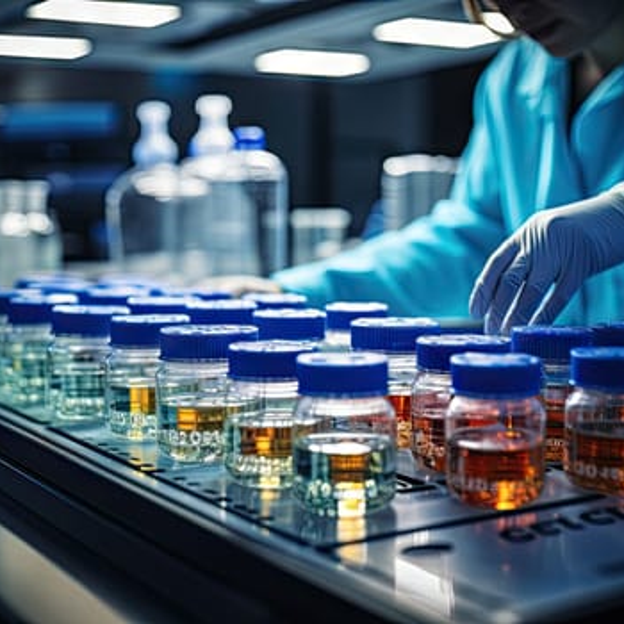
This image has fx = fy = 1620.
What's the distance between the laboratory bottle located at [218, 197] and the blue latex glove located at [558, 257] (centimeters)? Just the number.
92.1
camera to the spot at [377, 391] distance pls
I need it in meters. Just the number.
1.170
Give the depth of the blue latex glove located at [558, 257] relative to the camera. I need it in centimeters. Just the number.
138.5
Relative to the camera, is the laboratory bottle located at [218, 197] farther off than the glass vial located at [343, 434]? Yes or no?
yes
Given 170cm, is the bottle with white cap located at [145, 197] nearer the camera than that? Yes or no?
no
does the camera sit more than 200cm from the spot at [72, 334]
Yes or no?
no
